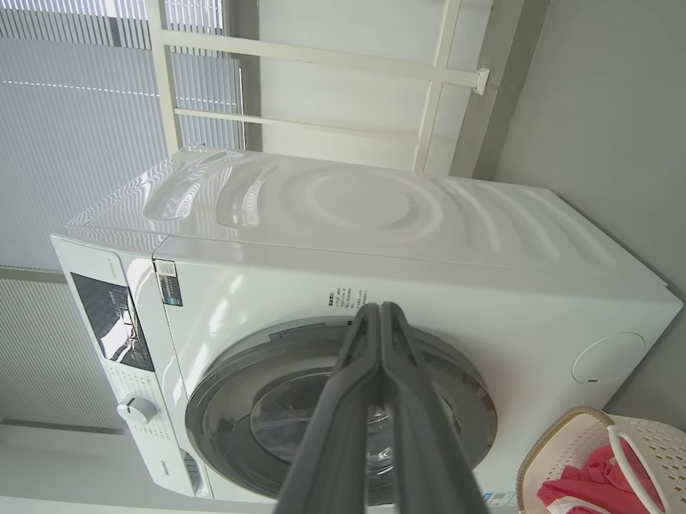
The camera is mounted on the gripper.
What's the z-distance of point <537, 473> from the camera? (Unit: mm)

556 millimetres

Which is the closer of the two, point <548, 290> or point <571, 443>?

point <548, 290>

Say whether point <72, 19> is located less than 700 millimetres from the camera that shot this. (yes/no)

no

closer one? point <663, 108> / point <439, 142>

point <663, 108>

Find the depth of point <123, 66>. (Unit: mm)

1192 millimetres

